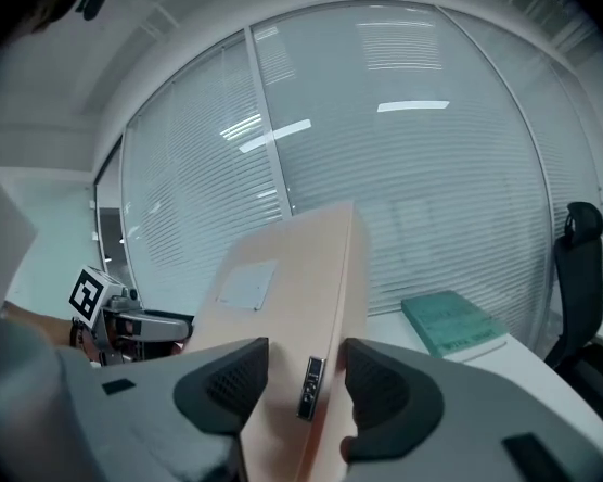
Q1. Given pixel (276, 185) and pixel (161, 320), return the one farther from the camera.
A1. Pixel (276, 185).

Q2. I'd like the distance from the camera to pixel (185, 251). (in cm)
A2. 64.1 cm.

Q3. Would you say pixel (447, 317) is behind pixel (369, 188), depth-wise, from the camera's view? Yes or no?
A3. No.

